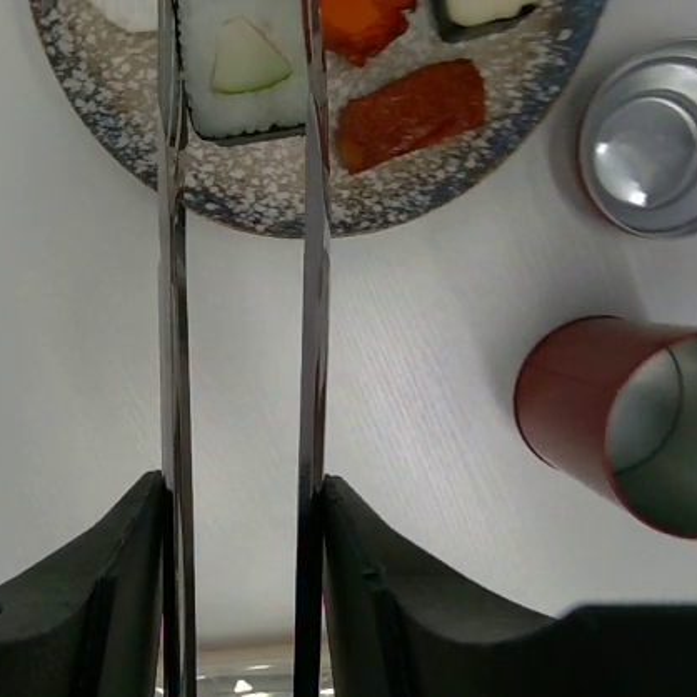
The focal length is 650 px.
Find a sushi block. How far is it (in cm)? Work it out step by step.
Pixel: (242, 45)
Opposite edges: (184, 74), (303, 65)
Size in pixels = sqrt((303 - 184)**2 + (74 - 65)**2) = 119 px
Physical size ~ 2.6 cm
Depth = focal length * physical size / size in pixels = 650 * 2.6 / 119 = 14.2 cm
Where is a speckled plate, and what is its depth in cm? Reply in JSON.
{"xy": [245, 187], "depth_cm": 32.1}
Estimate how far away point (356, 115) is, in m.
0.297
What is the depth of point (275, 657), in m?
0.368
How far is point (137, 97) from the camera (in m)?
0.317
